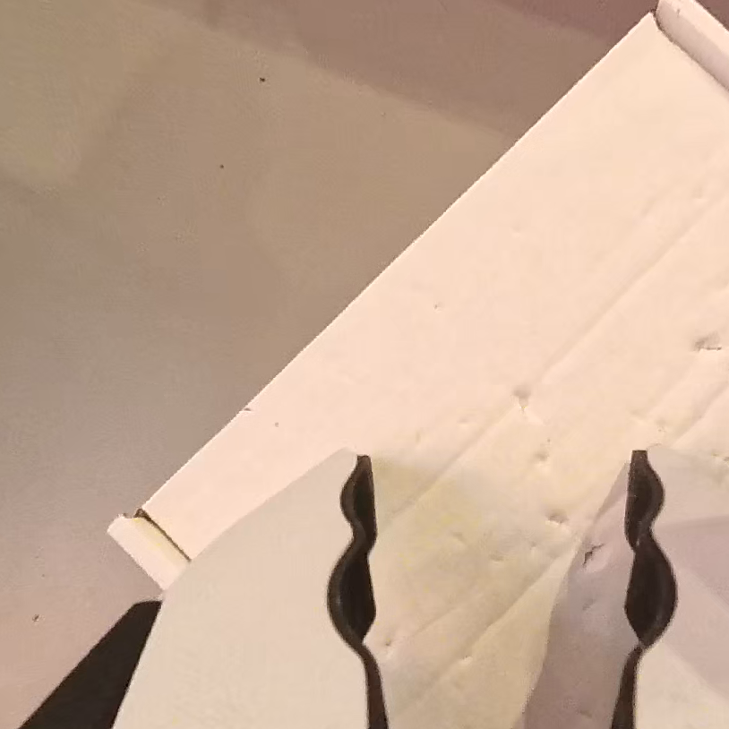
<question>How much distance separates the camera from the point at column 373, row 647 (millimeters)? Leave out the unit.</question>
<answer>136</answer>
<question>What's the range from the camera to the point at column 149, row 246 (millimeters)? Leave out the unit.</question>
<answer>232</answer>
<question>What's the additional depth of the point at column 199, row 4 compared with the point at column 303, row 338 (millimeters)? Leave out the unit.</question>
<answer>35</answer>
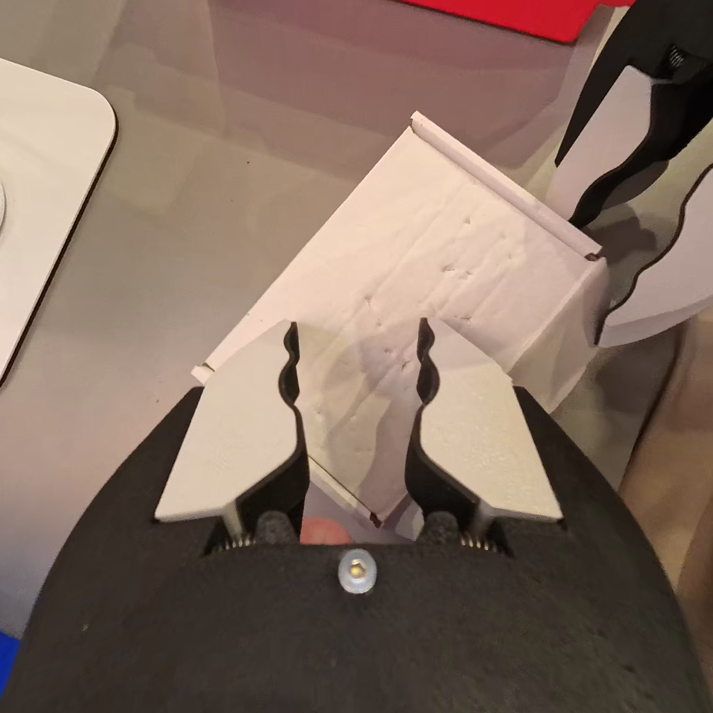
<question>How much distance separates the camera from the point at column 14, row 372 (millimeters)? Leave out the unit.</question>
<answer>210</answer>
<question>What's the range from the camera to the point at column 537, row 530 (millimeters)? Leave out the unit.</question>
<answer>59</answer>
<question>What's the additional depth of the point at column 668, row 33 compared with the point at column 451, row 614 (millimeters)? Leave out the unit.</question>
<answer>57</answer>
